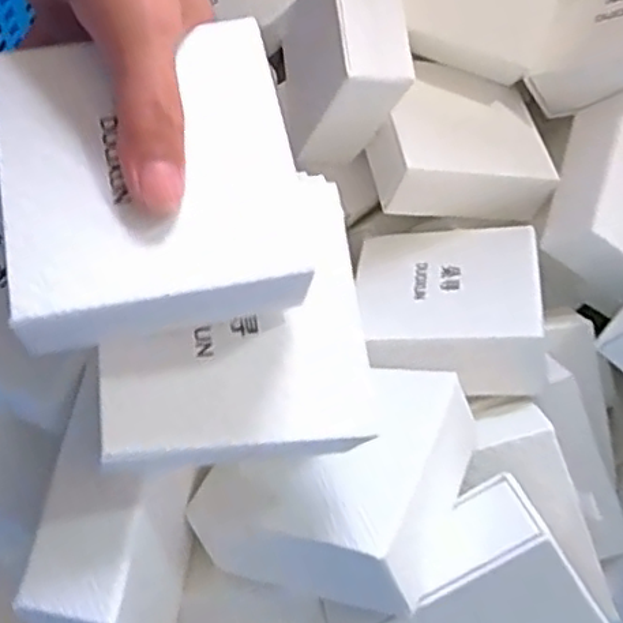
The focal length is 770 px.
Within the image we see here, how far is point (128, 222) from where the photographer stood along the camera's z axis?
22.1 cm

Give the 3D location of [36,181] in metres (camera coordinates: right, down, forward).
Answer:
(-0.084, -0.039, 0.221)

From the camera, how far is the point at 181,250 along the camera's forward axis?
0.722 feet

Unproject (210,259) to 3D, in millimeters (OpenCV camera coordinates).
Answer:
(-30, -16, 221)

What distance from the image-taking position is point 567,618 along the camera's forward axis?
0.317 m

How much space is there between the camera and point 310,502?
30.7 cm

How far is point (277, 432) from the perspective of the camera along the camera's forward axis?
0.250 meters

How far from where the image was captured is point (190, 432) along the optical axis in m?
0.244

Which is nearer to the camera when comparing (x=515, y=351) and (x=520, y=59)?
(x=515, y=351)

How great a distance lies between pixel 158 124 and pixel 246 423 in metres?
0.098

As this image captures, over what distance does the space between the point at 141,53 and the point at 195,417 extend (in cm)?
11.4

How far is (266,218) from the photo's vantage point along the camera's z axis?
22.9cm

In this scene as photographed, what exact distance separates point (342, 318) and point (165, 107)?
9.6 cm

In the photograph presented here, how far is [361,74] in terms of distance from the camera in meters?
0.372

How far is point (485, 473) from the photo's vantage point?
35.3 cm

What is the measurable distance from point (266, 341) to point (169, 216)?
0.197 feet

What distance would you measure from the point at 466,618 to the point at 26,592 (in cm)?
16.2

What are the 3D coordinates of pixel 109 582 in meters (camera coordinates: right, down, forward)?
(-0.066, 0.086, 0.252)

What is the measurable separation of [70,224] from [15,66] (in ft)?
0.192
